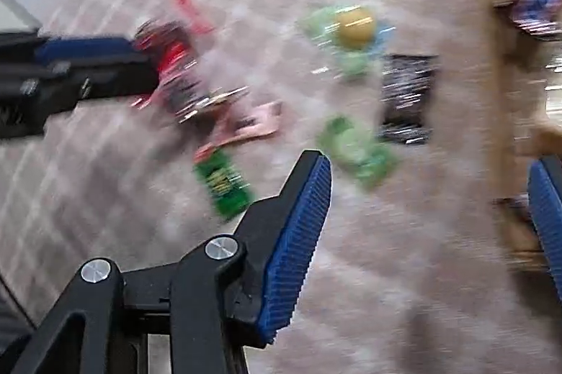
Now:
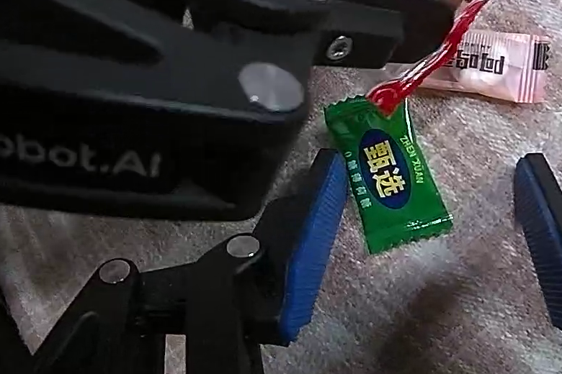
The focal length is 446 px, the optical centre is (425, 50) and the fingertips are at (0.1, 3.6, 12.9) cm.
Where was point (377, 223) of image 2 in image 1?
[224, 208]
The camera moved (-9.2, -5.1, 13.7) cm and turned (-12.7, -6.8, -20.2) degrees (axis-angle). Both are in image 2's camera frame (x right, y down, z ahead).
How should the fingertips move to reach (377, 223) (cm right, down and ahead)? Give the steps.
Match in image 1: (224, 208)
Lens distortion: large, but it has little effect on this depth
Corrected for the turn = (224, 208) rotated by (12.7, 6.8, 20.2) degrees = (268, 38)
Shift in y = 38 - 223 = -185 px
Pixels from centre = 38 - 50 = -12 px
Depth = (focal length × move down - pixels from centre × move ahead) / shift = (446 × (-5.1) - (-12) × 13.7) / (-185) = (-2274.6 - (-164.4)) / (-185) = -2110.2 / (-185) = 11.4 cm
Right of the camera ≈ -1.3 cm
Down from the camera ≈ 4.7 cm
From the fingertips = (right, down, depth) - fingertips = (-1.3, 4.7, 11.4) - (0.1, 3.6, 12.9) = (-1.4, 1.1, -1.5) cm
Between the fingers? yes
